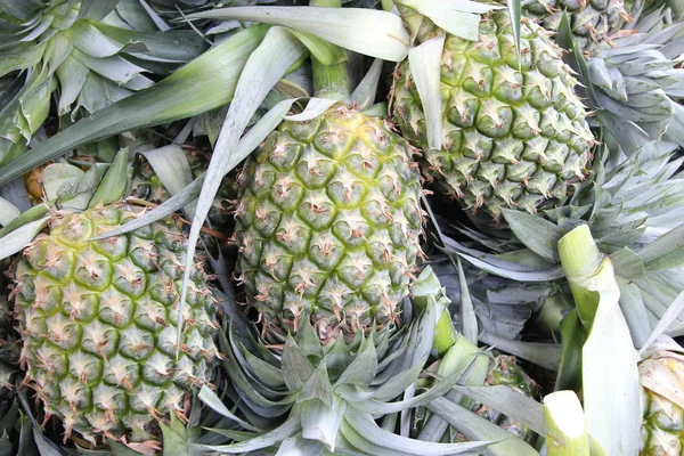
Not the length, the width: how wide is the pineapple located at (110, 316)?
approximately 11.9 cm
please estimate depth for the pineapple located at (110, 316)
approximately 55.6 cm
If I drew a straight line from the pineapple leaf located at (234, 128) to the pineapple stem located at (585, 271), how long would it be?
approximately 26.2 cm
